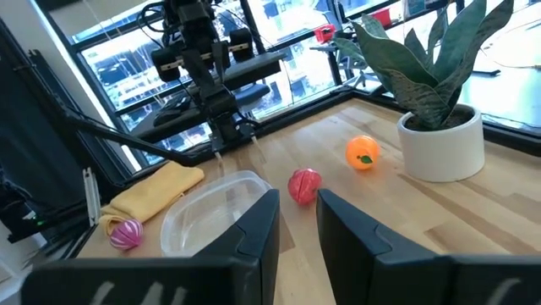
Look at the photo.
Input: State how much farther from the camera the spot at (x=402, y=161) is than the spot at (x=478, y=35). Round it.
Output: 0.16 metres.
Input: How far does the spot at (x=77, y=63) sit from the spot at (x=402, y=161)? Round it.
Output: 3.81 metres.
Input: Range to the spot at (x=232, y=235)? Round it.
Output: 0.07 metres.
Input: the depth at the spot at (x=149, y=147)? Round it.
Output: 0.73 metres.
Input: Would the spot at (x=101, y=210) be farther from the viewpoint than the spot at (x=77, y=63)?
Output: No.
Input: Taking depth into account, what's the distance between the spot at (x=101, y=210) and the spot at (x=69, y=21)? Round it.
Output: 3.39 metres.
